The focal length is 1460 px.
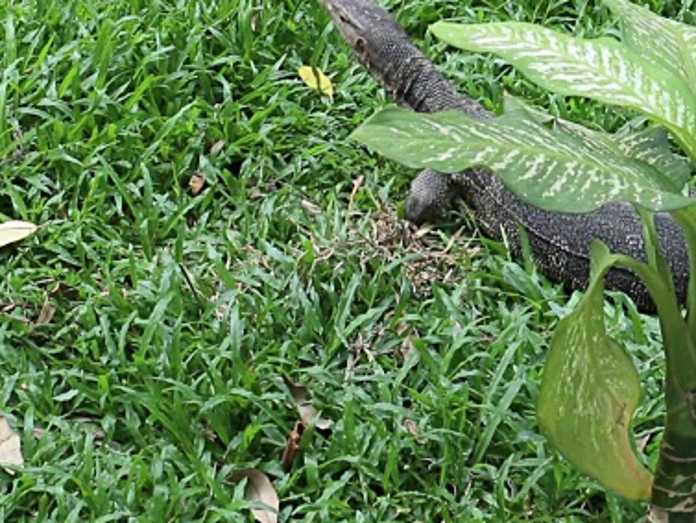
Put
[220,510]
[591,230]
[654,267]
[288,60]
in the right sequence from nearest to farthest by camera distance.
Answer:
[654,267] < [220,510] < [591,230] < [288,60]

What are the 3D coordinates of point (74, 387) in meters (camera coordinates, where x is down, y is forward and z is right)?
(0.29, 3.36, -0.62)

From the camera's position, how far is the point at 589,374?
225cm

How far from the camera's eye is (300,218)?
12.7 feet

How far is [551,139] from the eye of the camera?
2.17 m

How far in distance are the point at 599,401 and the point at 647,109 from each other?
1.51ft

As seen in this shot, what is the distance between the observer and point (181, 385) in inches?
128

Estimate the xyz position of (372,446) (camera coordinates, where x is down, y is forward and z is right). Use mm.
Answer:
(396, 3136, 52)

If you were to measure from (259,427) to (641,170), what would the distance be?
1266 mm

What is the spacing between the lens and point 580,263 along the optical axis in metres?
3.63

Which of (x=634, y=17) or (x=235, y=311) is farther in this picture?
(x=235, y=311)

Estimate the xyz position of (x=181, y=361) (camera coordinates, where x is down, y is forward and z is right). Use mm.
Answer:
(226, 3343, -377)

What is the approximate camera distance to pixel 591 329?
2212 millimetres

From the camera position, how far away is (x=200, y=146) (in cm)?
410

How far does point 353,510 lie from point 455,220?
1.18 meters

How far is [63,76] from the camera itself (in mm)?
4303

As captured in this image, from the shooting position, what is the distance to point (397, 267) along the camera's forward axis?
3668 mm

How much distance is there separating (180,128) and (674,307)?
211 cm

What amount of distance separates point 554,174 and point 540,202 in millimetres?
84

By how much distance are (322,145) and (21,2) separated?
1.20m

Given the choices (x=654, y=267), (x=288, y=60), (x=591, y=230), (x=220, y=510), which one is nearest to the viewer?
(x=654, y=267)

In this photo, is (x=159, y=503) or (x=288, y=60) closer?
(x=159, y=503)

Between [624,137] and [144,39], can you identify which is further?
[144,39]
